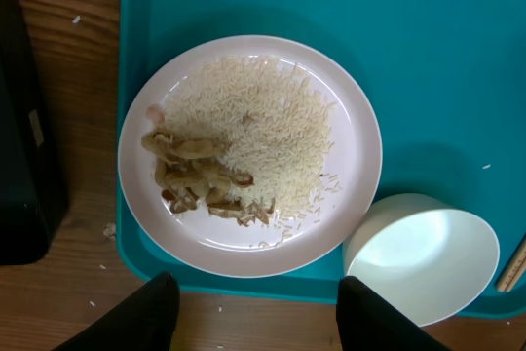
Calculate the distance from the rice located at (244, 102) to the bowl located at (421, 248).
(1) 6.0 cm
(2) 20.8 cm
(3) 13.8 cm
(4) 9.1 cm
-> (2) 20.8 cm
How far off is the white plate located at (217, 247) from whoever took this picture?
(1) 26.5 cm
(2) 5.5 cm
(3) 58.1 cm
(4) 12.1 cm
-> (1) 26.5 cm
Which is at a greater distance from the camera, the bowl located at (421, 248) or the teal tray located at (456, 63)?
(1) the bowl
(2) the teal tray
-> (1) the bowl
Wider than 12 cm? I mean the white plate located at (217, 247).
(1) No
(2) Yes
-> (2) Yes
